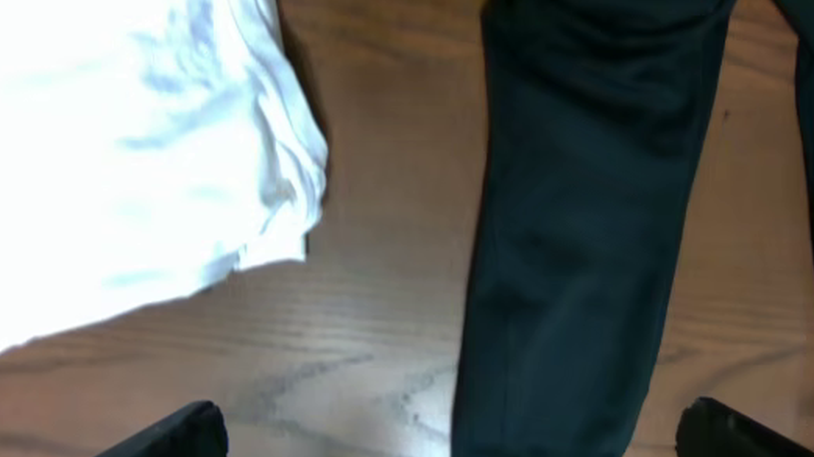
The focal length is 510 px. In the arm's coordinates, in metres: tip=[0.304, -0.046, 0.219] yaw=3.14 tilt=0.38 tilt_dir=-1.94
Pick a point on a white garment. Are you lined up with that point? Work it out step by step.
White garment: at (141, 144)
Spot straight below the gripper: (401, 261)
Offset right in the picture ≈ -0.122 m
Offset up in the picture ≈ 0.065 m
Picture right, in the arm's axes = (cos(yaw), sin(yaw)) = (cos(3.14), sin(3.14)) = (-1.000, 0.002)
Picture up, in the arm's axes = (-sin(yaw), cos(yaw)) = (-0.002, -1.000)
Move = offset right × picture right + offset up × picture up = -0.122 × (-1.000, 0.002) + 0.065 × (-0.002, -1.000) = (0.122, -0.065) m
New position = tip + move = (0.304, -0.046) + (0.122, -0.065) = (0.426, -0.111) m
Distance to move = √(0.122² + (-0.065)²) = 0.138 m
Lined up (within 0.02 m)? 0.138 ≥ 0.02, so no
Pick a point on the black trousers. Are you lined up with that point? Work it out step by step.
Black trousers: at (604, 33)
Spot straight below the gripper: (401, 261)
Offset right in the picture ≈ 0.123 m
Offset up in the picture ≈ 0.142 m
Picture right, in the arm's axes = (cos(yaw), sin(yaw)) = (cos(3.14), sin(3.14)) = (-1.000, 0.002)
Picture up, in the arm's axes = (-sin(yaw), cos(yaw)) = (-0.002, -1.000)
Move = offset right × picture right + offset up × picture up = 0.123 × (-1.000, 0.002) + 0.142 × (-0.002, -1.000) = (-0.123, -0.142) m
New position = tip + move = (0.304, -0.046) + (-0.123, -0.142) = (0.181, -0.188) m
Distance to move = √((-0.123)² + (-0.142)²) = 0.188 m
Lined up (within 0.02 m)? 0.188 ≥ 0.02, so no
